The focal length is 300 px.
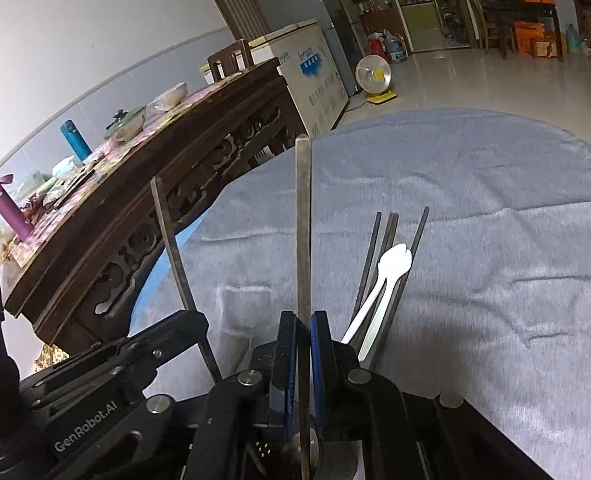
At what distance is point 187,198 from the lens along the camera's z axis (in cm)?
66.9

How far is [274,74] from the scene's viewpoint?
922mm

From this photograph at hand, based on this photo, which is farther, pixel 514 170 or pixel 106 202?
pixel 106 202

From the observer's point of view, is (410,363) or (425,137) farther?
(425,137)

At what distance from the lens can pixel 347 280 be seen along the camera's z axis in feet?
1.215

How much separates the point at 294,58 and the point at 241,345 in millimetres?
1936

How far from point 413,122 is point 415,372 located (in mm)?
558

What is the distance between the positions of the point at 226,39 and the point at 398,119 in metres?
2.161

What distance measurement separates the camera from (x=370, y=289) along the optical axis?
0.345 metres

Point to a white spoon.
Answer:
(393, 263)

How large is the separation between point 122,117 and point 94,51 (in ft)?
3.241

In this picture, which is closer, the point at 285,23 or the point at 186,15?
the point at 186,15

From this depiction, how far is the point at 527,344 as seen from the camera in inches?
8.26

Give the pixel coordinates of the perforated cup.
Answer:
(289, 475)

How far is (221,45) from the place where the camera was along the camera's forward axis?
2009 mm

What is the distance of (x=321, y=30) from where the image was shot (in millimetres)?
2293

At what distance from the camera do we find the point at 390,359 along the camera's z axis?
0.271 m

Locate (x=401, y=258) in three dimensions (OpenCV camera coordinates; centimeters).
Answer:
(13.4, 2.3, 35.7)

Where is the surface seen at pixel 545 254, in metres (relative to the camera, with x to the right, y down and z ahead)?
(0.301, 0.018, 0.261)
